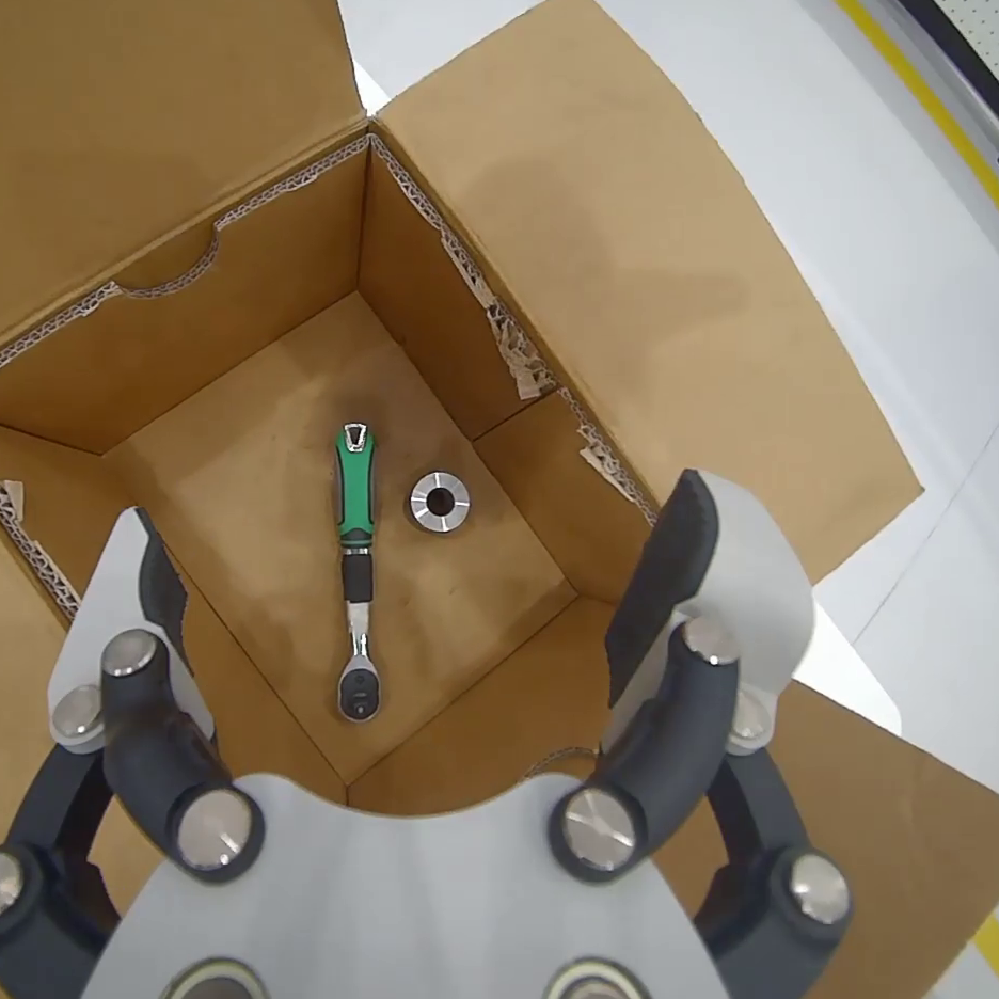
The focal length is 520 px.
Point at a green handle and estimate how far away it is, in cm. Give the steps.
Location: (352, 541)
Edge pixels: (356, 422), (360, 723)
Span in pixels = √((360 - 356)² + (723 - 422)²) = 301 px
Physical span ≈ 19.7 cm
Depth = focal length × physical span / span in pixels = 520 × 19.7 / 301 = 34.0 cm
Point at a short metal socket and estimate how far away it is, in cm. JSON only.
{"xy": [442, 501], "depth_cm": 34.4}
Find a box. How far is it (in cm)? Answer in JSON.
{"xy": [30, 102], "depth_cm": 16.4}
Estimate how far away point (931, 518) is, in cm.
119.6
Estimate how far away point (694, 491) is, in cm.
9.4
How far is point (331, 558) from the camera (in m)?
0.366
